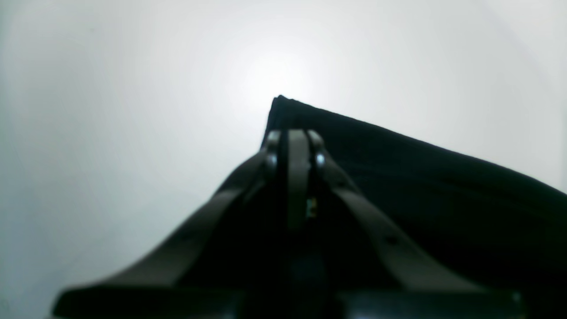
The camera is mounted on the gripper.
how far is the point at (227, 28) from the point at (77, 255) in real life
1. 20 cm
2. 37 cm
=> 1. 20 cm
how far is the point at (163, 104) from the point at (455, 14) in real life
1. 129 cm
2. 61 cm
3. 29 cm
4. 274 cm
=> 3. 29 cm
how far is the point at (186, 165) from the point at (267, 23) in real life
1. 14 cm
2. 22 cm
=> 1. 14 cm
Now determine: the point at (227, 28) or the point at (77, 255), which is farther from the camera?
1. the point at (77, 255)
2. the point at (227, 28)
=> 2. the point at (227, 28)
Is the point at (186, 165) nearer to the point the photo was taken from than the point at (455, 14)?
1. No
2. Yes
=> 2. Yes
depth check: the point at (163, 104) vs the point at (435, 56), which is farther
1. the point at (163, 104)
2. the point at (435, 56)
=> 2. the point at (435, 56)
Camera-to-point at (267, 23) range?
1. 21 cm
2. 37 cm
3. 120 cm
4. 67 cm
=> 1. 21 cm
